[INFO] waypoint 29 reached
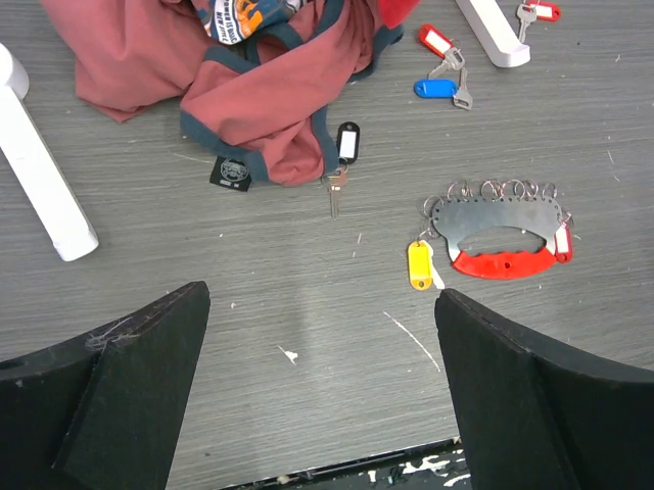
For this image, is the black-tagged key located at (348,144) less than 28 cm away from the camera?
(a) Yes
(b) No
b
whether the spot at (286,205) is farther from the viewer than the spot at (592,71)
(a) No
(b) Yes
a
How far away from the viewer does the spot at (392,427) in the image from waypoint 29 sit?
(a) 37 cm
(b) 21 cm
a
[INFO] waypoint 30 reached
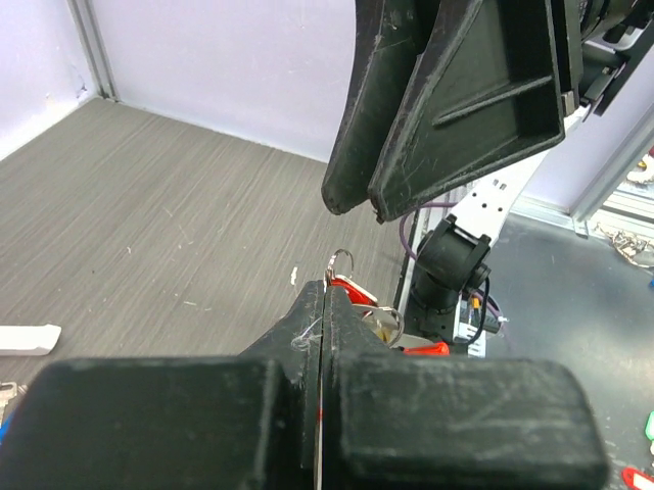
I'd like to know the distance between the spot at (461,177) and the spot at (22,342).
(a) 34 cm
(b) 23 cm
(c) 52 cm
c
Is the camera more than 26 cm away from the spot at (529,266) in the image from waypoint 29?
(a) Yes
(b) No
a
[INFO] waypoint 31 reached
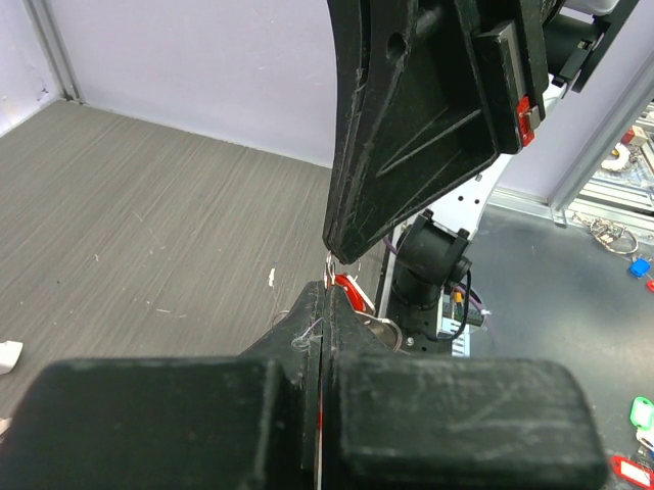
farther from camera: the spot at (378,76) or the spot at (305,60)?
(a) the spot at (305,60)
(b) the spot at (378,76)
a
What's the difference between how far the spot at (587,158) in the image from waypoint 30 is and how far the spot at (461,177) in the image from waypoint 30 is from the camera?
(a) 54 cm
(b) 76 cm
a
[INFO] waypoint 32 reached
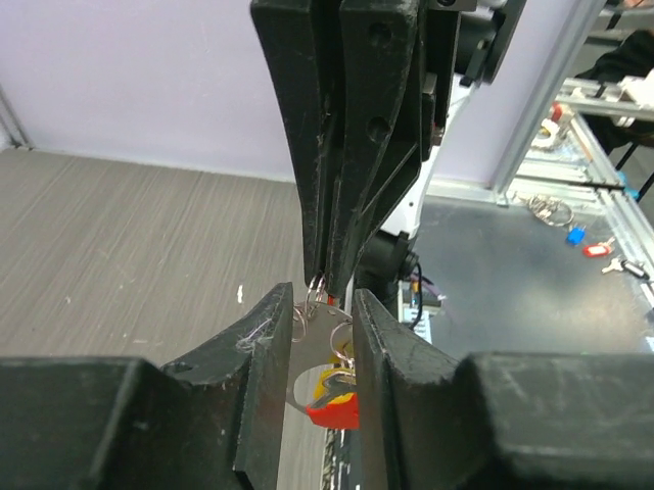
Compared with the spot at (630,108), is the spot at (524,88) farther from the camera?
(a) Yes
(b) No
b
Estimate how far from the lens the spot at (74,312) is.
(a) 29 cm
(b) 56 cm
b
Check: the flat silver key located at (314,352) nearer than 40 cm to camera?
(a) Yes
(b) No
a
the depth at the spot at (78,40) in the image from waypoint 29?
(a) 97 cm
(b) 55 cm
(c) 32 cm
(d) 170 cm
c
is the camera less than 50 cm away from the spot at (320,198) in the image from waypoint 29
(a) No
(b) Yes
b
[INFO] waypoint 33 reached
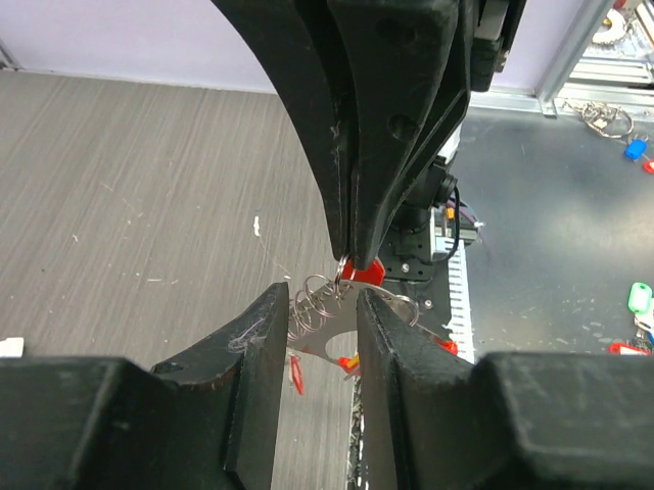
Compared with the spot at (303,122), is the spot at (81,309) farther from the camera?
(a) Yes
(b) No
a
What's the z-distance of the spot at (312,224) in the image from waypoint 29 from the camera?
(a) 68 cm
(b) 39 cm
b
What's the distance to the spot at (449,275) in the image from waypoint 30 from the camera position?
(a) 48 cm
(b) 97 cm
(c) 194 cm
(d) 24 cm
a
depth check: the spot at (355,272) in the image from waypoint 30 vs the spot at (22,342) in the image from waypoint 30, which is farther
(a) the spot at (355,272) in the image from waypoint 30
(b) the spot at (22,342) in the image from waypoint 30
a
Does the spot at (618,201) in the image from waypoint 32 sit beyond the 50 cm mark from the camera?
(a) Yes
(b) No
a
